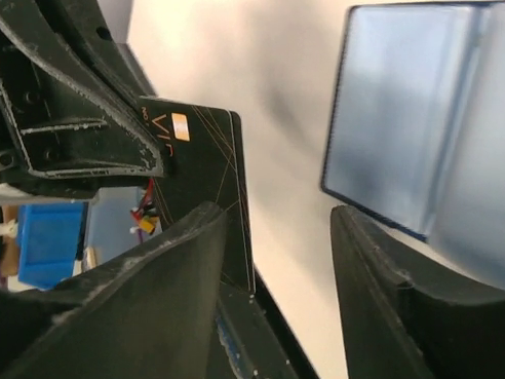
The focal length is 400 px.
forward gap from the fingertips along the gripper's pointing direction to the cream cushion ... no cream cushion in this image
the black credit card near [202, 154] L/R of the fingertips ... left
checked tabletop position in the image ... checked tabletop not found
